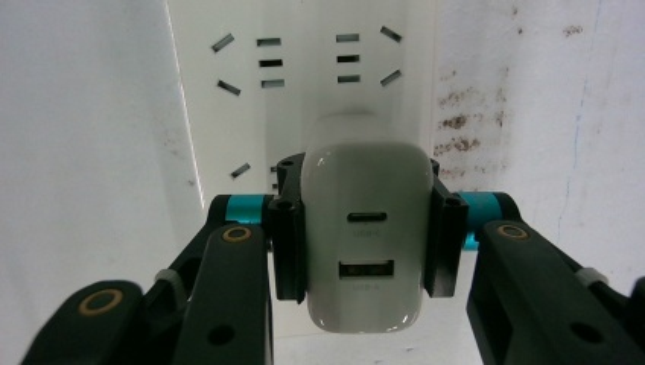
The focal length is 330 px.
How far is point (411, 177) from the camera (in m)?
0.08
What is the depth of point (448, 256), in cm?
8.2
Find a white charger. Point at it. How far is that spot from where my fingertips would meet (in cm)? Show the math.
Where the fingertips would meet: pixel (348, 201), depth ≈ 11.2 cm
White charger: pixel (365, 178), depth ≈ 7.9 cm
Ahead = object depth − fingertip depth = 7.9 − 11.2 = -3.3 cm
Right of the fingertips ≈ 0.2 cm
Down from the fingertips ≈ -0.7 cm
Total distance = √(ahead² + right² + down²) = √((-3.3)² + 0.2² + (-0.7)²) = 3.4 cm
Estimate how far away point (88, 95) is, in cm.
13.0
